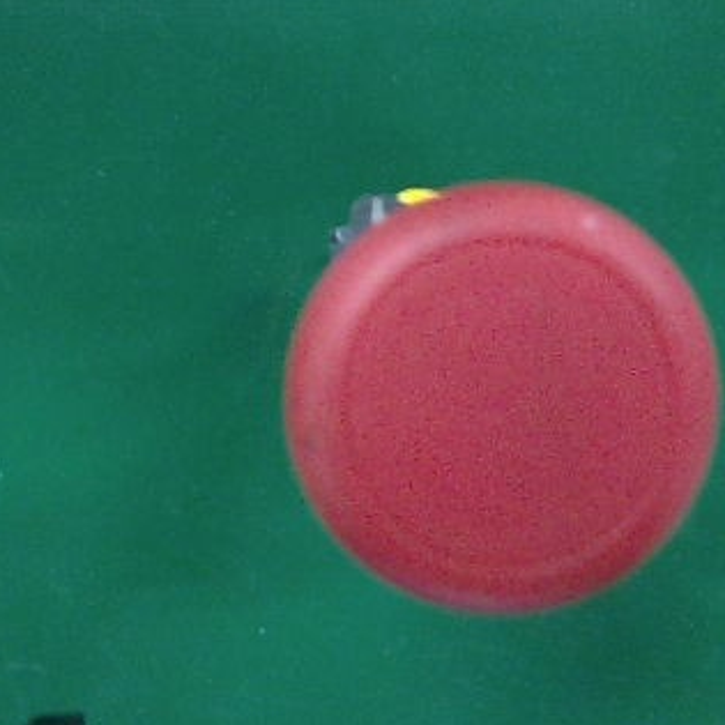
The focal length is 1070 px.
Query: I'd like to know the width of the red cap.
Result: Looks like 63 mm.
Query: Quick one: depth of the red cap?
Result: Looks like 146 mm.
